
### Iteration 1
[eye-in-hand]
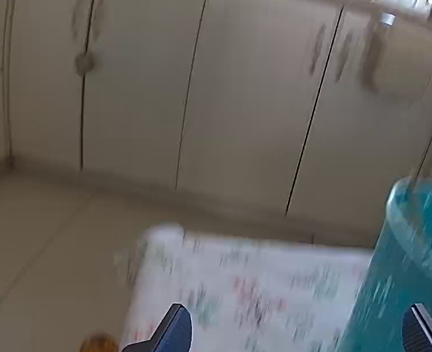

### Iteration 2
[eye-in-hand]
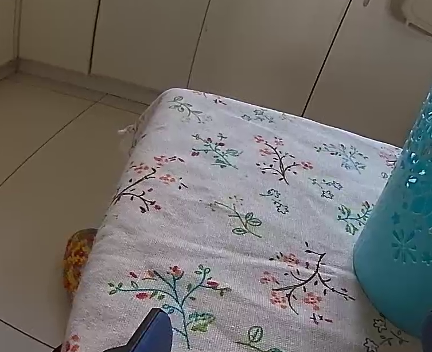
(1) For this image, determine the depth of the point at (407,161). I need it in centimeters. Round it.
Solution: 16 cm
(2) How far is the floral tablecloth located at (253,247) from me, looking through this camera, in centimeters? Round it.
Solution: 20 cm
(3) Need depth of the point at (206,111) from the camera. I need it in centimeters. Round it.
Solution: 31 cm
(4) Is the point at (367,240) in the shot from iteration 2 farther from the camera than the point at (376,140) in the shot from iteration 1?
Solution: No
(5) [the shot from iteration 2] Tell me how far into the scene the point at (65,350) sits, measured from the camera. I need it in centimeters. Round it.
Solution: 13 cm
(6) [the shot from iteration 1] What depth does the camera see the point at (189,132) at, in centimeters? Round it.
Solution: 108 cm
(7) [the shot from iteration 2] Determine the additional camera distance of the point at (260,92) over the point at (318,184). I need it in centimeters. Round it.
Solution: 79 cm
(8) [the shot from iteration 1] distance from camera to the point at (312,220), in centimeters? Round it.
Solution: 111 cm
